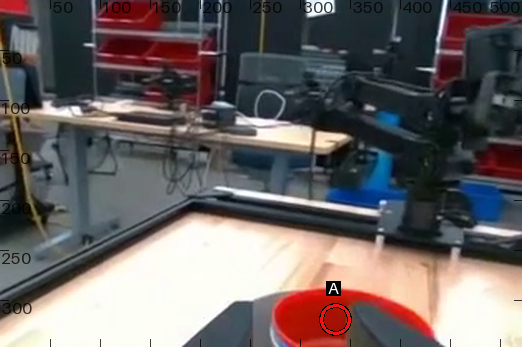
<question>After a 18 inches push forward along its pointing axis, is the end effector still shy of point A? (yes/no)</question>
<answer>No</answer>
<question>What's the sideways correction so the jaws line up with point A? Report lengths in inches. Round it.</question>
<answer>Right: 2 inches</answer>
